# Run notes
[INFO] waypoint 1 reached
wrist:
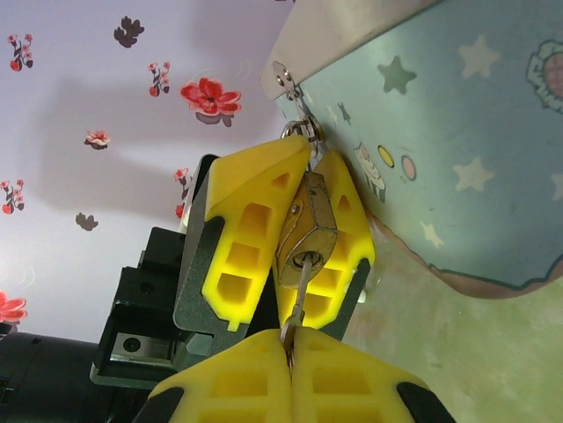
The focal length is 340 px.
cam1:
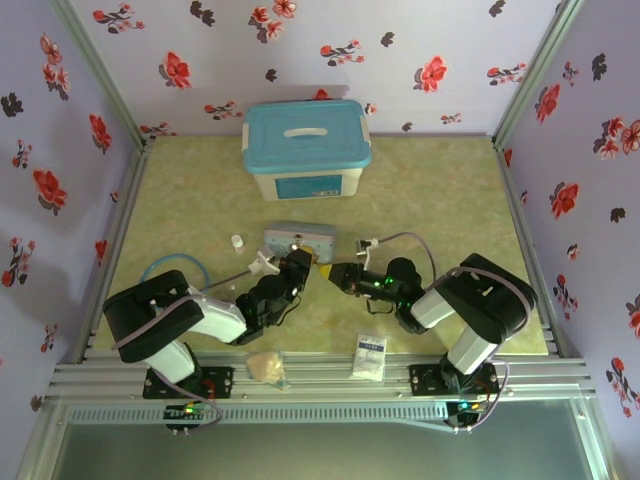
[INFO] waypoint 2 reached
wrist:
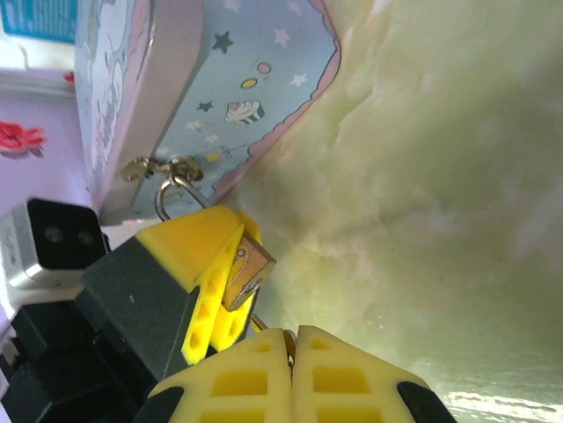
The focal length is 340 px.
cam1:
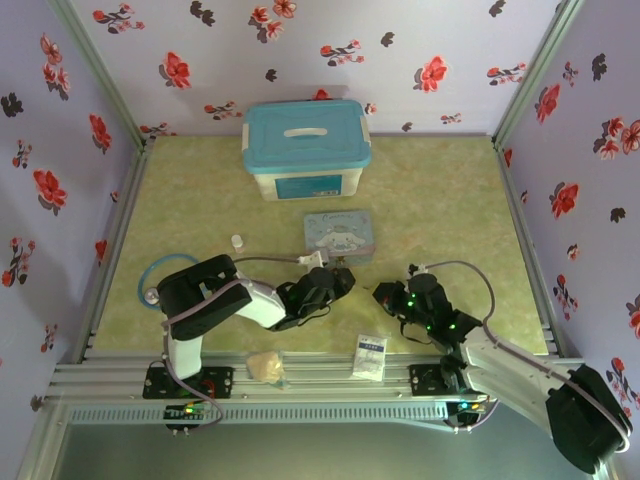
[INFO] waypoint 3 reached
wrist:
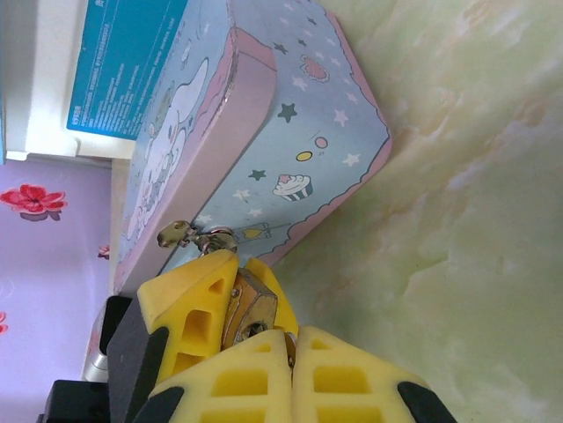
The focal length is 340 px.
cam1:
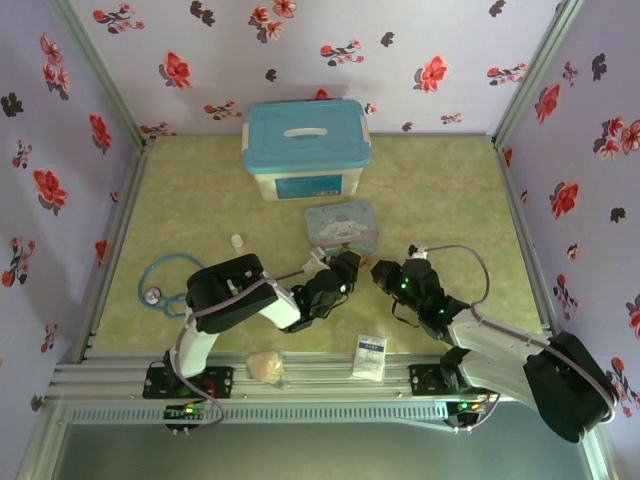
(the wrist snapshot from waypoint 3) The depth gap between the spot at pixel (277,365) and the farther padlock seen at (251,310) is 3.9 centimeters.
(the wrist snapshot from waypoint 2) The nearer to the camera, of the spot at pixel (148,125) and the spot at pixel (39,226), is the spot at pixel (148,125).
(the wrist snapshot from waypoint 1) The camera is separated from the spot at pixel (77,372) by 16.4 centimeters.
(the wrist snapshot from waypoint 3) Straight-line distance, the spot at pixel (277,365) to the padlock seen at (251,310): 4.0 centimeters.
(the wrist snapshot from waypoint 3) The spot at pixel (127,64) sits 29.1 centimeters from the camera.
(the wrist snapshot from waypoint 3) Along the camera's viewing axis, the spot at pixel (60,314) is 69.0 centimeters out.
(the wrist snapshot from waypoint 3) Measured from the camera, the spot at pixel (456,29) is 14.1 centimeters away.
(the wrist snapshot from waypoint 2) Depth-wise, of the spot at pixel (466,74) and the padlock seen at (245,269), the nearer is the spot at pixel (466,74).
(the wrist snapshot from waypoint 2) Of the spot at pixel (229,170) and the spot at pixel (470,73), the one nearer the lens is the spot at pixel (470,73).
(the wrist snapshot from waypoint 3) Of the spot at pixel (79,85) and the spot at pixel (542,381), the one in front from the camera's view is the spot at pixel (542,381).
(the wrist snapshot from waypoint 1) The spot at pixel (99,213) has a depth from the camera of 67.0 centimeters.
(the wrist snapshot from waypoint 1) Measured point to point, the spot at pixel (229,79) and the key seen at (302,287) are 65.0 centimeters apart.
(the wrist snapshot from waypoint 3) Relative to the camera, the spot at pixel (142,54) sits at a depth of 28.6 centimeters.
